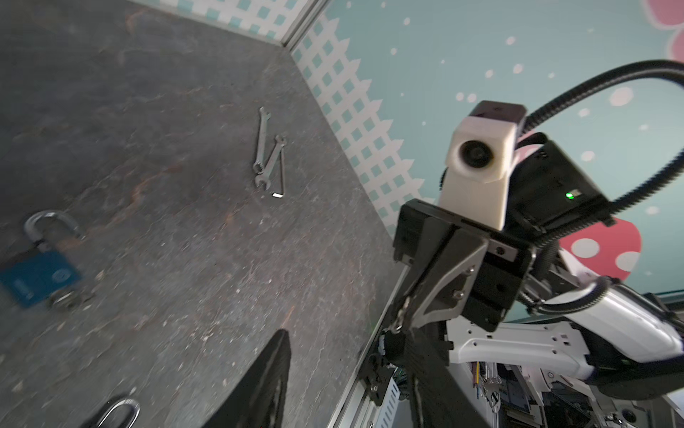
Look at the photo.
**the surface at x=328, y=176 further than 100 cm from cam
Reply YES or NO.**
NO

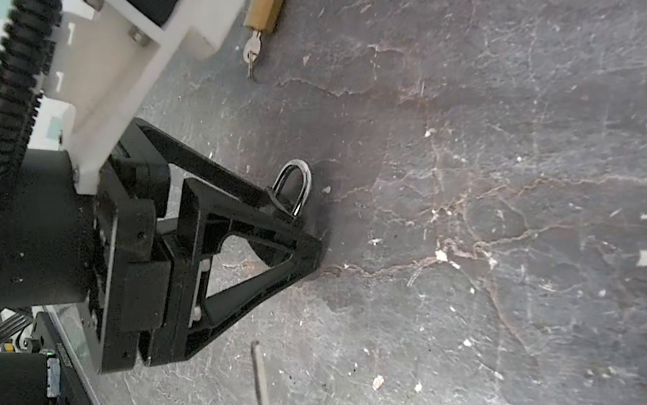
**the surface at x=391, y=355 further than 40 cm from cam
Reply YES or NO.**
NO

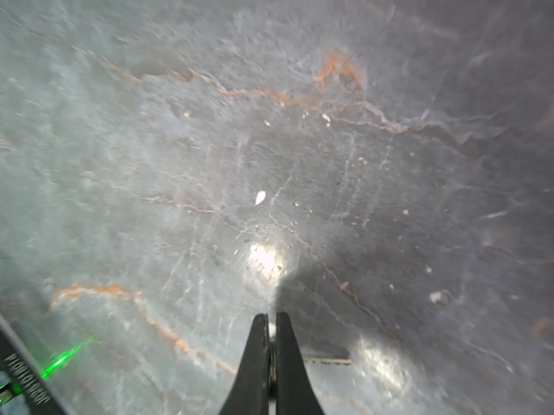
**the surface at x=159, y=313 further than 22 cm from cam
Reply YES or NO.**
NO

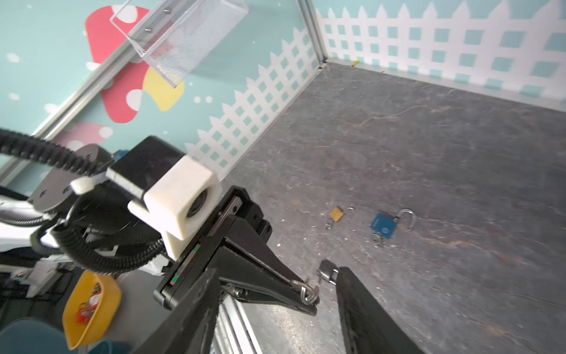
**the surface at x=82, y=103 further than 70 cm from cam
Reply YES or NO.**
NO

